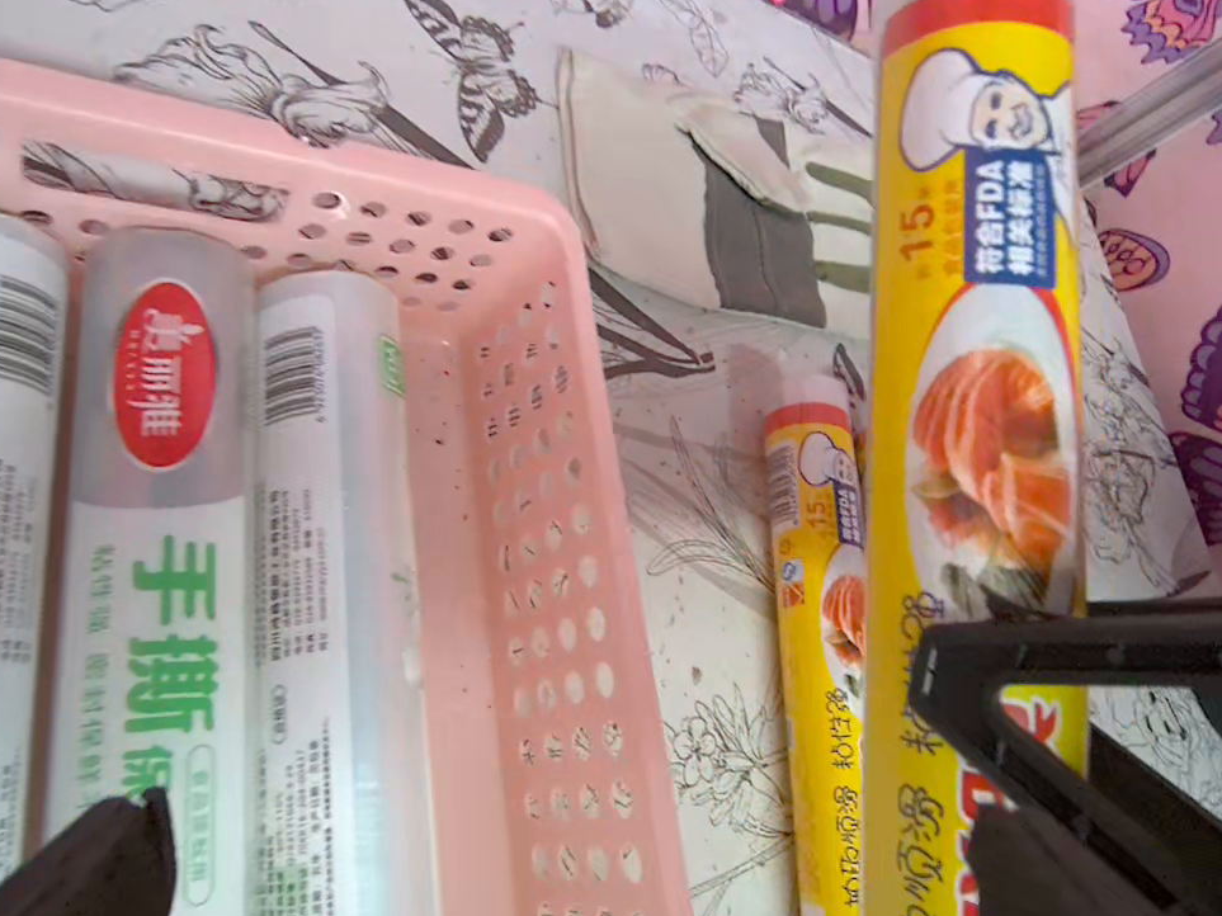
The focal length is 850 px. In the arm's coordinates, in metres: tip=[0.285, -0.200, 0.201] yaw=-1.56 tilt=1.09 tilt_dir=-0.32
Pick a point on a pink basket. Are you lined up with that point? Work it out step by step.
Pink basket: pixel (529, 416)
Going straight down, the gripper lands at: (249, 873)
Error right in the picture ≈ 0.070 m
Error up in the picture ≈ 0.130 m
Picture right, in the arm's axes = (cos(yaw), sin(yaw)) = (cos(-1.56), sin(-1.56)) = (0.011, -1.000)
Picture up, in the arm's axes = (-sin(yaw), cos(yaw)) = (1.000, 0.011)
Move = error right * picture right + error up * picture up = 0.070 * (0.011, -1.000) + 0.130 * (1.000, 0.011) = (0.131, -0.069) m
Target = tip + move = (0.285, -0.200) + (0.131, -0.069) = (0.416, -0.269) m
Length of the move = sqrt(0.131^2 + (-0.069)^2) = 0.148 m
Lined up (within 0.02 m)? 0.148 >= 0.02, so no
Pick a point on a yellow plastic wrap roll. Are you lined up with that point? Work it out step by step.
Yellow plastic wrap roll: pixel (975, 363)
Going straight down, the gripper lands at: (249, 873)
Error right in the picture ≈ 0.078 m
Error up in the picture ≈ 0.075 m
Picture right, in the arm's axes = (cos(yaw), sin(yaw)) = (cos(-1.56), sin(-1.56)) = (0.011, -1.000)
Picture up, in the arm's axes = (-sin(yaw), cos(yaw)) = (1.000, 0.011)
Move = error right * picture right + error up * picture up = 0.078 * (0.011, -1.000) + 0.075 * (1.000, 0.011) = (0.076, -0.077) m
Target = tip + move = (0.285, -0.200) + (0.076, -0.077) = (0.361, -0.277) m
Length of the move = sqrt(0.076^2 + (-0.077)^2) = 0.108 m
Lined up (within 0.02 m)? 0.108 >= 0.02, so no
